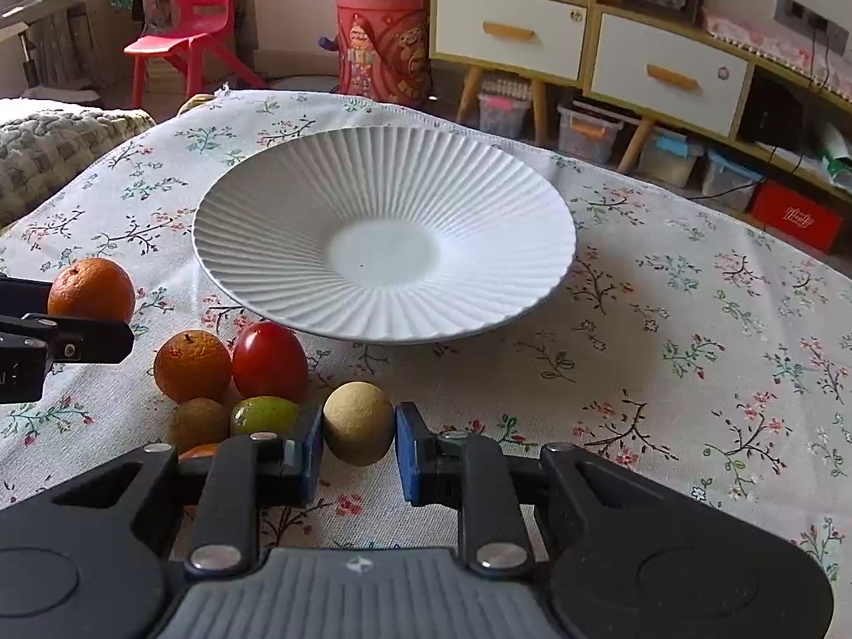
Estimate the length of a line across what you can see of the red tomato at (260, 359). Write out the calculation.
Physical size: about 3.3 cm
Edge pixels: (231, 357), (307, 363)
Size in the image = sqrt((307 - 231)^2 + (363 - 357)^2) = 76 px
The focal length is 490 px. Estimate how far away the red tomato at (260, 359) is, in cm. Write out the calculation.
Depth = focal length * physical size / size in the image = 490 * 3.3 / 76 = 21.3 cm
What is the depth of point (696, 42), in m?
0.74
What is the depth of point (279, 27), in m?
1.51
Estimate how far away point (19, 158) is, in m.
0.36
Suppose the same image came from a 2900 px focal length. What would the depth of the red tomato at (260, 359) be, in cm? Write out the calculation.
Depth = focal length * physical size / size in the image = 2900 * 3.3 / 76 = 125.9 cm
